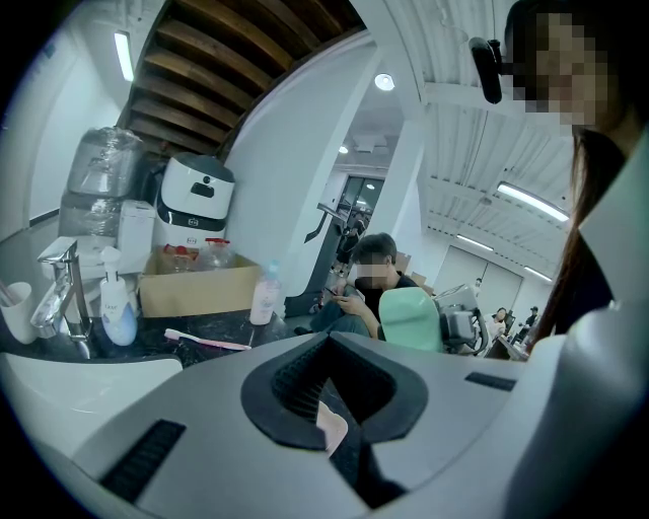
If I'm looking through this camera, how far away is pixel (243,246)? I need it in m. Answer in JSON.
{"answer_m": 1.02}
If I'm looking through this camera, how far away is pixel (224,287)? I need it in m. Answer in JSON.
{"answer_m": 0.61}
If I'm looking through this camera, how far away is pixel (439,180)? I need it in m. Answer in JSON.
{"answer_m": 2.36}
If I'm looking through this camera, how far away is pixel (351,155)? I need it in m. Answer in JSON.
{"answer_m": 5.41}
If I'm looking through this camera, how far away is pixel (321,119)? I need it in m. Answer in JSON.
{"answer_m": 0.73}
